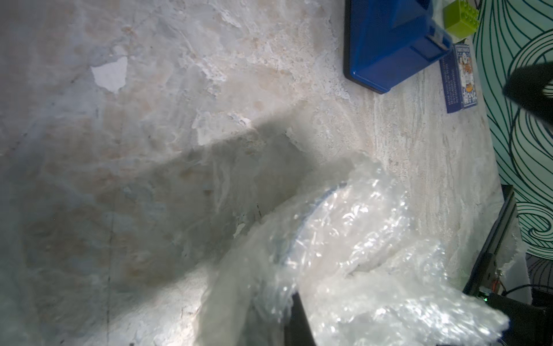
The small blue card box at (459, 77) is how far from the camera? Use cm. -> 29.1
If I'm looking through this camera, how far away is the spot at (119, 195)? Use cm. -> 10.7
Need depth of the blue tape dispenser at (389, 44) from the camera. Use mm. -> 166
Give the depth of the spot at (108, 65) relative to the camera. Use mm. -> 107
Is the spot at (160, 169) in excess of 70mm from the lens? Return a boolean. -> True
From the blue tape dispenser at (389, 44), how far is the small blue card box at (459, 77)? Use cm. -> 22.3
